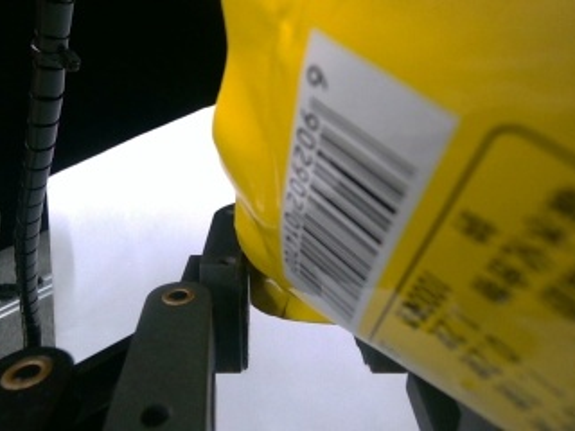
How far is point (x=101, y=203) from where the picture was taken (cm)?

34.5

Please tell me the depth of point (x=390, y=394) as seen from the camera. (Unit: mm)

193

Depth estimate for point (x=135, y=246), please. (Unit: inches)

11.8

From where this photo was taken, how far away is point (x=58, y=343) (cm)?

25.0

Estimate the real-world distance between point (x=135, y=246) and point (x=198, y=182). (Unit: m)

0.079

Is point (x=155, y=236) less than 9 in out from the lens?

Nope

